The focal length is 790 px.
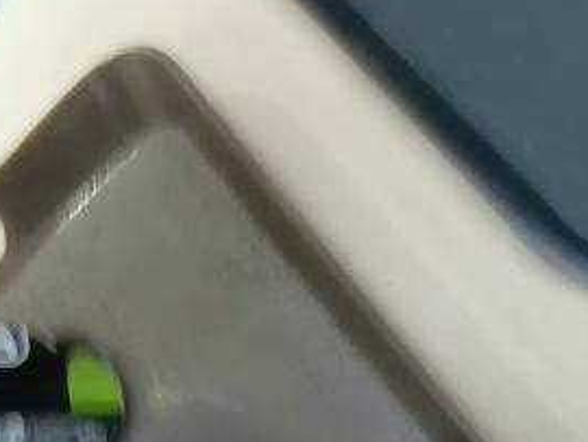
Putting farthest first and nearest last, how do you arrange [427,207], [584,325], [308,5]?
[308,5], [427,207], [584,325]

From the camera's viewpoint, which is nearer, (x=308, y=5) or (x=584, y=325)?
(x=584, y=325)

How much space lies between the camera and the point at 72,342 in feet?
0.95

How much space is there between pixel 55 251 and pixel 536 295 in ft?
0.60

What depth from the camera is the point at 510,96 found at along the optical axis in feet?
0.83

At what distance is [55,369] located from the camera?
24.4cm

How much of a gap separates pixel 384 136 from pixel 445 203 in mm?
32

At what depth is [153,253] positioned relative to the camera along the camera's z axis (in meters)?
0.29

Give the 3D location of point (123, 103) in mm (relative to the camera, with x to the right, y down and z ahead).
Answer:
(-66, -45, 298)

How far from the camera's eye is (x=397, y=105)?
0.26 m

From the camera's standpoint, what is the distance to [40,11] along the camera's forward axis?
34.2 centimetres

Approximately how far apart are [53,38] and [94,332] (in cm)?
13.4

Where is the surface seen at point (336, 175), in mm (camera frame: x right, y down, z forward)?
(14, -16, 270)

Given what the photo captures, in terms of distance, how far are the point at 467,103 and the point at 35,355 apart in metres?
0.16

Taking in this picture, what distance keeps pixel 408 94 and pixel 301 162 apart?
44 millimetres

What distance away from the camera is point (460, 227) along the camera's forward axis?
25.0 centimetres

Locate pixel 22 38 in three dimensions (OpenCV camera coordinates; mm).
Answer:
(-125, -84, 342)

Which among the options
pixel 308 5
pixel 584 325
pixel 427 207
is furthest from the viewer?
pixel 308 5

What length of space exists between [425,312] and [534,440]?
0.05m

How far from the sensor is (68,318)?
0.969ft

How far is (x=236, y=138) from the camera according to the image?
11.16 inches
